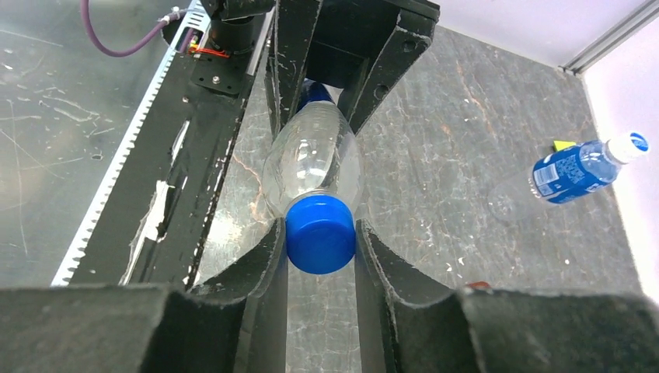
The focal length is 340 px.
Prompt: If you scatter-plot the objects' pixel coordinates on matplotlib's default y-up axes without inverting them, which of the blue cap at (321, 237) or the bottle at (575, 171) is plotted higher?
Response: the blue cap

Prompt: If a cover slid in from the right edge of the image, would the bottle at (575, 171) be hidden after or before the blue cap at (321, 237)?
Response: before

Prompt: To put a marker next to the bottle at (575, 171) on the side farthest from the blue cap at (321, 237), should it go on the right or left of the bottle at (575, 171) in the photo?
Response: right

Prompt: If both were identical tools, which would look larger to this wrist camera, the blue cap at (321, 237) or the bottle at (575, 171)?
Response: the blue cap

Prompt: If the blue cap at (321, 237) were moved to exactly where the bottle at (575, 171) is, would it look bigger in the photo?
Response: no

